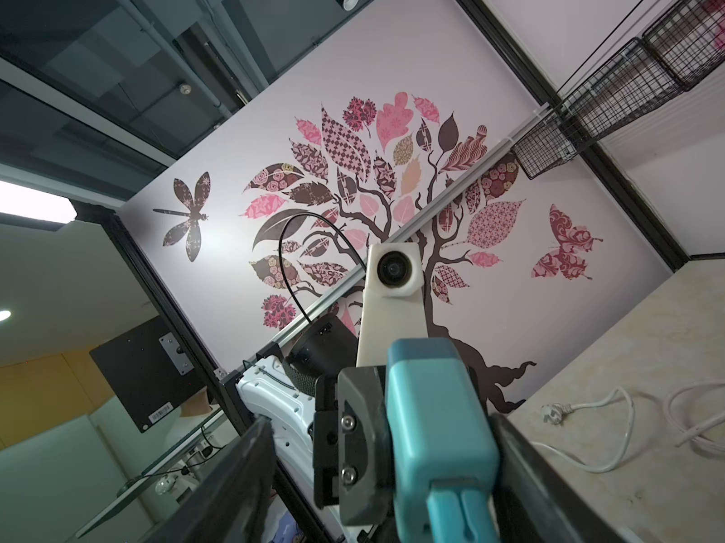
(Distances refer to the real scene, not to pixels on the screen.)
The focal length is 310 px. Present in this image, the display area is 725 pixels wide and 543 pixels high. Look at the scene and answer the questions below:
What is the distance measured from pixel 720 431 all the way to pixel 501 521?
483 mm

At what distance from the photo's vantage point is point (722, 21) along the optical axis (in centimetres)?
39.4

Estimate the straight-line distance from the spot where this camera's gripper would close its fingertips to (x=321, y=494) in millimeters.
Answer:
102

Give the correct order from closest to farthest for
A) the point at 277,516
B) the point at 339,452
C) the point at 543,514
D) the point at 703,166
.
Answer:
the point at 543,514 < the point at 339,452 < the point at 703,166 < the point at 277,516

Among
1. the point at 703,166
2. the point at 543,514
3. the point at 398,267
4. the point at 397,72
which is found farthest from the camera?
the point at 397,72

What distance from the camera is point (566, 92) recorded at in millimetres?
669

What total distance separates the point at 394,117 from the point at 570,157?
1.336 ft

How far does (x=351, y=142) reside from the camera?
76.3 cm

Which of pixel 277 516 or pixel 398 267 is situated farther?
pixel 277 516

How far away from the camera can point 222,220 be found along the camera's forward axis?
2.578 ft

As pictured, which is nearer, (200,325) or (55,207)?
(55,207)

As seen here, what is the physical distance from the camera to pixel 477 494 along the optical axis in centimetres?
7.9

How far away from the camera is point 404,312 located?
18.9 cm

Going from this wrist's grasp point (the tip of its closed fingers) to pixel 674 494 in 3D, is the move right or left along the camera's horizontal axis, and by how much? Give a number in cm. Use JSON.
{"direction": "right", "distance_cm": 34.9}

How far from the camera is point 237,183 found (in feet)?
2.575

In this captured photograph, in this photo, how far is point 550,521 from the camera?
0.061 m

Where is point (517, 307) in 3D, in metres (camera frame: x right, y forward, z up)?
(0.379, 0.726, -0.081)

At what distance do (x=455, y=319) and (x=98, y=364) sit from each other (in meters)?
0.875

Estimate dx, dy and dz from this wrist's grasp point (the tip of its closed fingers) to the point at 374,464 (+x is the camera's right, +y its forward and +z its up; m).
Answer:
(0.000, 0.004, -0.011)

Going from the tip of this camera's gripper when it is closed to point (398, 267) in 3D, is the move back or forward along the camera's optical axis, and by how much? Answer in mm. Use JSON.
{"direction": "forward", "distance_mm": 93}

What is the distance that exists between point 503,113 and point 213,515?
0.876 m

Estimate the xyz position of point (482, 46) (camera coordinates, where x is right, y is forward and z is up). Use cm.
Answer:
(30.8, 73.8, 53.9)

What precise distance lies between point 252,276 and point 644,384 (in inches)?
31.64

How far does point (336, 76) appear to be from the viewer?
76.8 cm

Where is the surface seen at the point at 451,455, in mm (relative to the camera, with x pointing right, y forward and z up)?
(23, 80, -45)

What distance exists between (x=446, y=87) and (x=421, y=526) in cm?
85.3

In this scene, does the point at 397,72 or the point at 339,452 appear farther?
the point at 397,72
